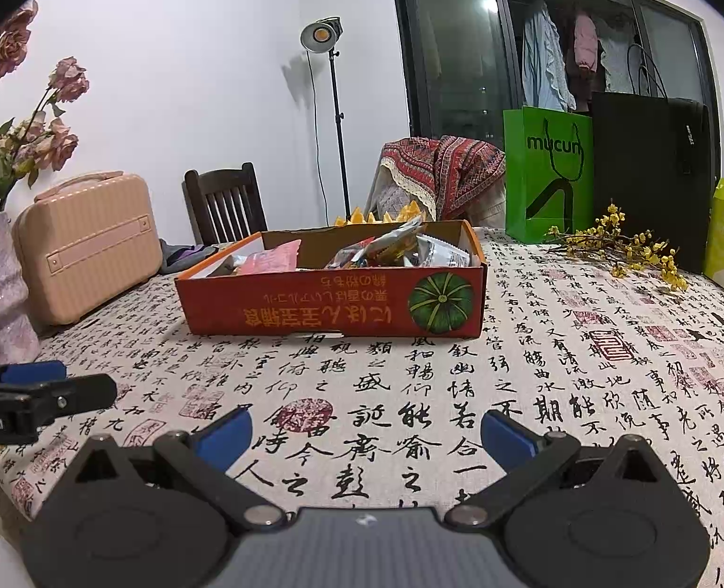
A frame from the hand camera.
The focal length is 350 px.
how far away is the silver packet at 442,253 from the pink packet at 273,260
about 18 cm

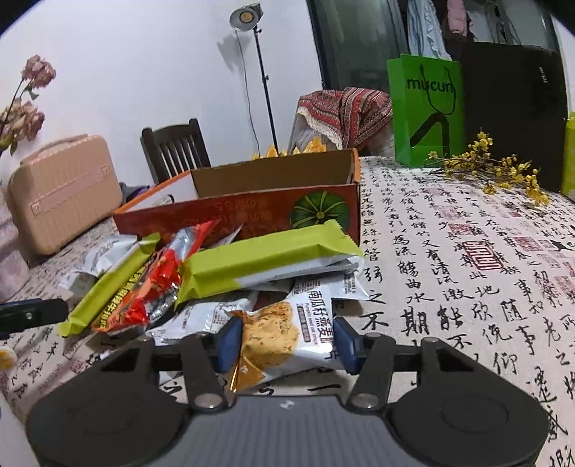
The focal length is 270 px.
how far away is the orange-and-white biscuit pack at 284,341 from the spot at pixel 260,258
about 8 cm

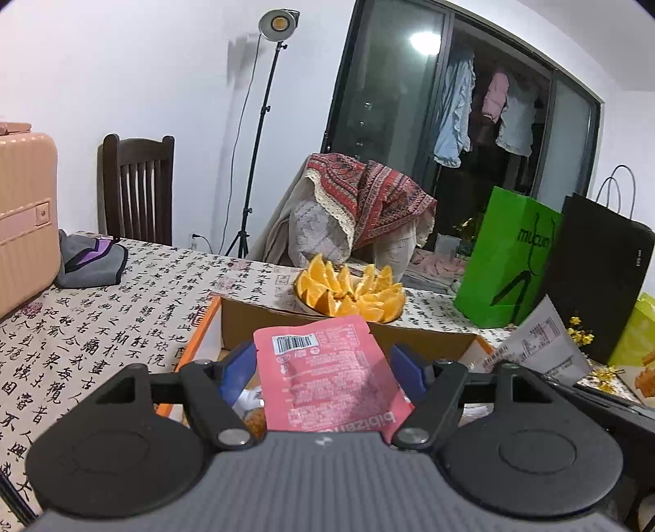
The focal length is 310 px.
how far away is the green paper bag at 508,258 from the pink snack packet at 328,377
about 50 cm

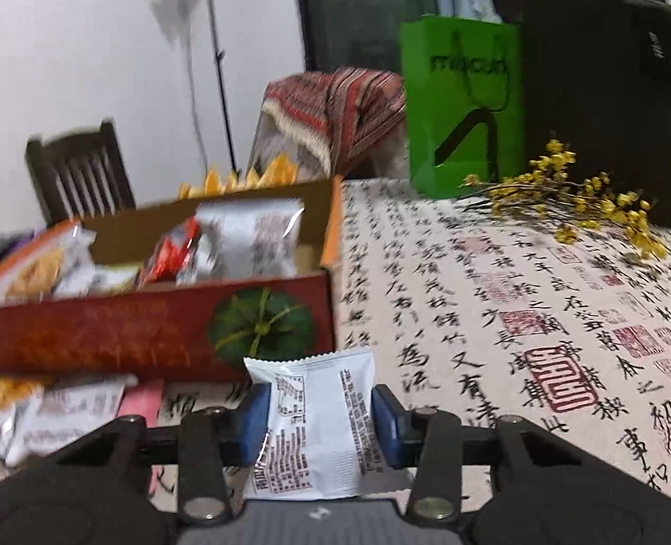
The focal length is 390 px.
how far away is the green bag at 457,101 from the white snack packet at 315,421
about 50 cm

